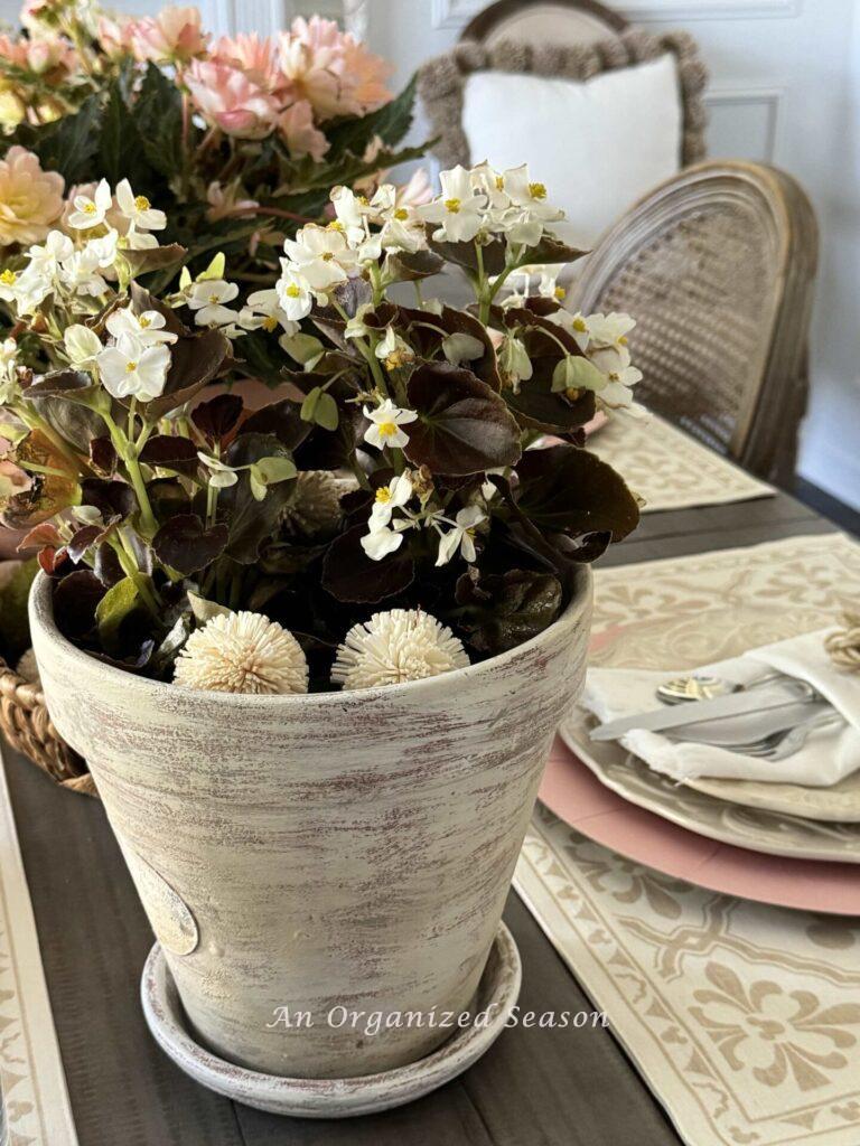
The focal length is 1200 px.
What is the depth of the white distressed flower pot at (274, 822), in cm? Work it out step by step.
Edges: (27, 619), (591, 619)
True size across the line of sight ≈ 18.3 cm
Apparent size = 591 - 27 = 564 px
Distance = focal length * true size / apparent size = 1200 * 18.3 / 564 = 38.9 cm
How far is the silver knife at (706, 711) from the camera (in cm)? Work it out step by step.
Edges: (591, 733), (811, 691)
True size across the line of sight ≈ 12.2 cm
Apparent size = sqrt((811 - 591)^2 + (733 - 691)^2) = 224 px
Distance = focal length * true size / apparent size = 1200 * 12.2 / 224 = 65.4 cm
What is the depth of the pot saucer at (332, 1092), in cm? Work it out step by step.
Edges: (142, 1014), (521, 990)
True size across the line of sight ≈ 14.4 cm
Apparent size = sqrt((521 - 142)^2 + (1014 - 990)^2) = 380 px
Distance = focal length * true size / apparent size = 1200 * 14.4 / 380 = 45.5 cm
